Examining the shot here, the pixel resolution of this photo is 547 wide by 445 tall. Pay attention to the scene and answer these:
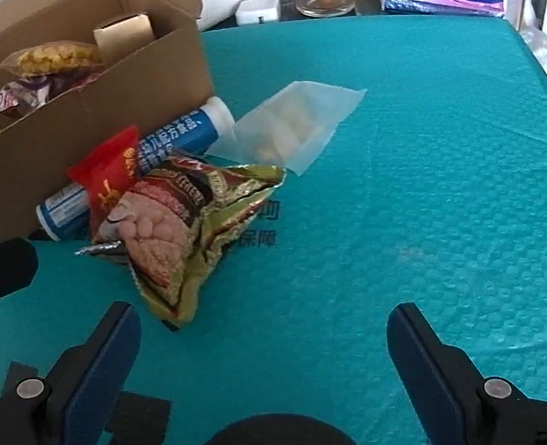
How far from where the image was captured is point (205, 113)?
0.831 ft

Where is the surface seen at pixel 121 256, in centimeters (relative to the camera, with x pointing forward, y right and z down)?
(19.6, -8.0, 1.9)

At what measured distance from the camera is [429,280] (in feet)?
0.609

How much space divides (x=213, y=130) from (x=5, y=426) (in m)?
0.222

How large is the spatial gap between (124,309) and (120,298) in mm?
110

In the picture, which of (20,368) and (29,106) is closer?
(20,368)

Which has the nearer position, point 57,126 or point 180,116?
point 57,126

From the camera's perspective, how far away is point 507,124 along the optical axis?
0.241 m

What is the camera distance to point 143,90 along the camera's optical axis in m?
0.231

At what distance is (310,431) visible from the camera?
0.495 ft

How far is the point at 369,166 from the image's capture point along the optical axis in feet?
0.786

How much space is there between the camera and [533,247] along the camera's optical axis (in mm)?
183

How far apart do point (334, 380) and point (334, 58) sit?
0.264m

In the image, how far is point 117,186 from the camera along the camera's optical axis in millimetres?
205

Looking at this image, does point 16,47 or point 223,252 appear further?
point 16,47

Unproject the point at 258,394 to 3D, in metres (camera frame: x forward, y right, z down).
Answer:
(0.165, -0.007, 0.077)

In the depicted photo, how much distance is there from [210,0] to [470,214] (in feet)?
1.192
